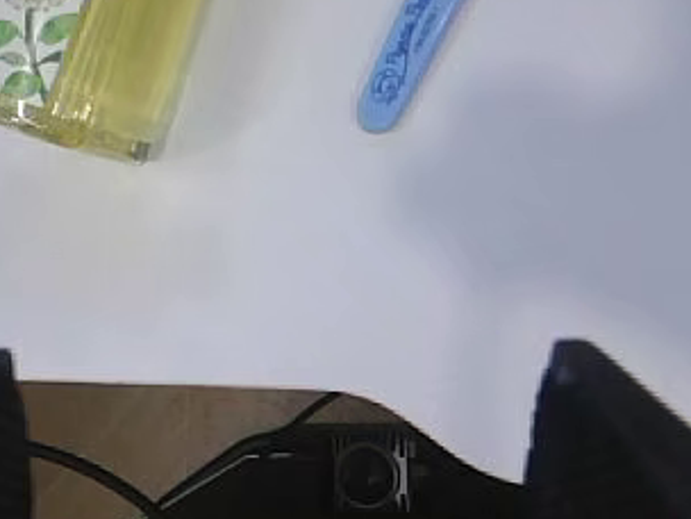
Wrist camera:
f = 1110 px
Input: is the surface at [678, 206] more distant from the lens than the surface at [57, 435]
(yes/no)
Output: No
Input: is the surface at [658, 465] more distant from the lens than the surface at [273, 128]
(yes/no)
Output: No
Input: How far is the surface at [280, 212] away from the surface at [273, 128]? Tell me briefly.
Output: The distance is about 2.9 cm.
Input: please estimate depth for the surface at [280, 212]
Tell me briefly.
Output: Around 37.5 cm.
